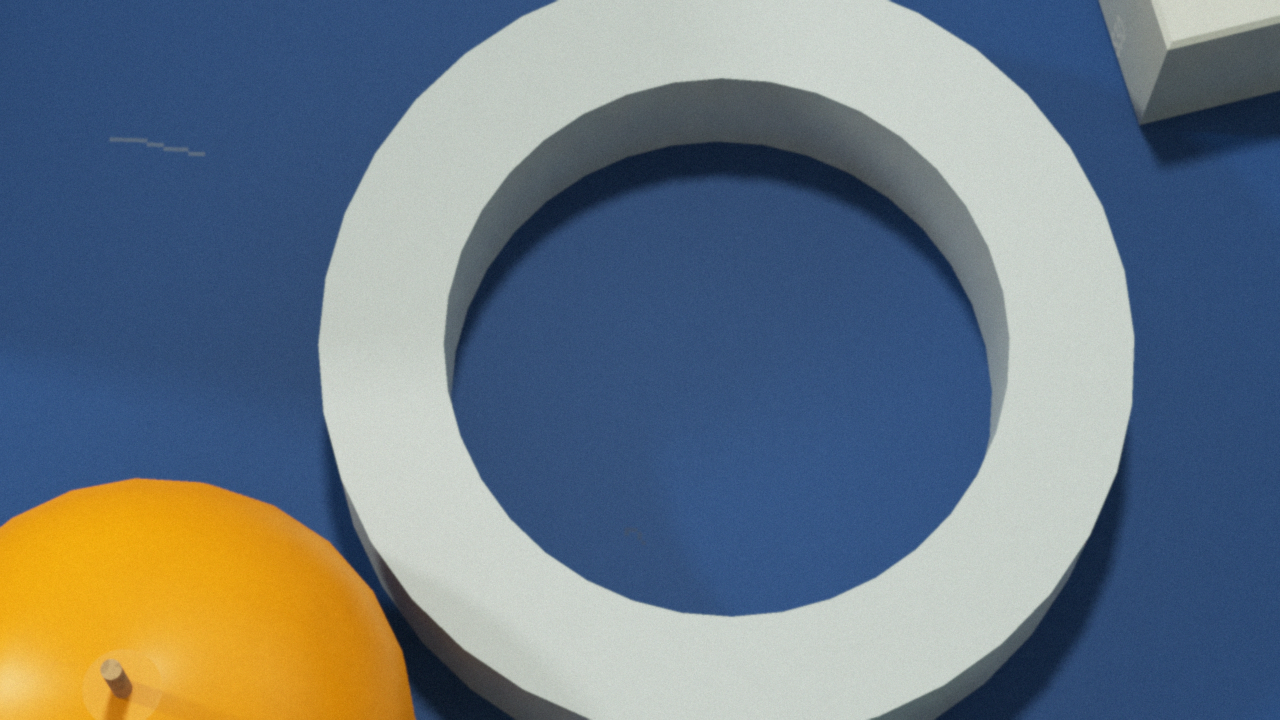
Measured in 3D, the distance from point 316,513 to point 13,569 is 2.7 inches.
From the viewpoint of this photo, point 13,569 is 17.4 inches away.
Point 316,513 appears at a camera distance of 19.7 inches.
